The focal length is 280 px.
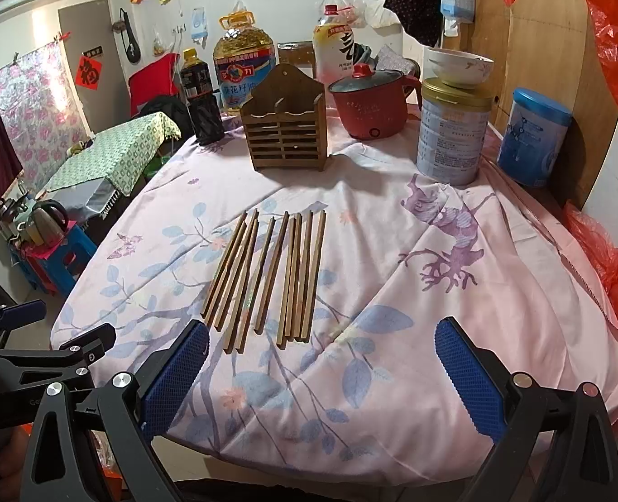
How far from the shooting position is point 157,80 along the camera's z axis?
2.142 m

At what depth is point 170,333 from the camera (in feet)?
0.992

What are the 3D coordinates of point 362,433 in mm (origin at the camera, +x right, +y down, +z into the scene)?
(45, 164, 207)

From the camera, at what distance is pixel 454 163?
420mm

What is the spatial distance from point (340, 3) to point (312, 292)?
258.3 cm

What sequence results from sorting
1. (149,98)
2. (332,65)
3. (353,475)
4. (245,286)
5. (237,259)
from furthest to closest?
1. (149,98)
2. (332,65)
3. (237,259)
4. (245,286)
5. (353,475)

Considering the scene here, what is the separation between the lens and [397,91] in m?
0.487

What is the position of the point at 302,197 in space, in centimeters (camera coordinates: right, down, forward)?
(-1.1, -8.9, 46.1)

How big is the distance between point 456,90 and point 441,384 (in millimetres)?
419

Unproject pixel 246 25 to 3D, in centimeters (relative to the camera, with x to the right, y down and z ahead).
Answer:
(-17.7, -59.3, 54.4)

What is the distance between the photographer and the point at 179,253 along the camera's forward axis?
1.305 ft

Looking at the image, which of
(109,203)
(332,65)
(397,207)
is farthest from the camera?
(109,203)

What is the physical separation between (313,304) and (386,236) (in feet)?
0.482

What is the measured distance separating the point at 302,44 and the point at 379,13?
2.538 ft

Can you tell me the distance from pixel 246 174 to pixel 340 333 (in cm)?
38.1

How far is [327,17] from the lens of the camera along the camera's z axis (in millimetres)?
515

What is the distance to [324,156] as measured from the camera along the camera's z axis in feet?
1.660

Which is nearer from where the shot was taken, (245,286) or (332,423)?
(332,423)

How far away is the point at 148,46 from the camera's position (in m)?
2.040

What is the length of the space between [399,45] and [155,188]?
251.1 centimetres

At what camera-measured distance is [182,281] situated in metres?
0.360

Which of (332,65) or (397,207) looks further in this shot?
(332,65)

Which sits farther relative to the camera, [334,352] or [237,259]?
[237,259]
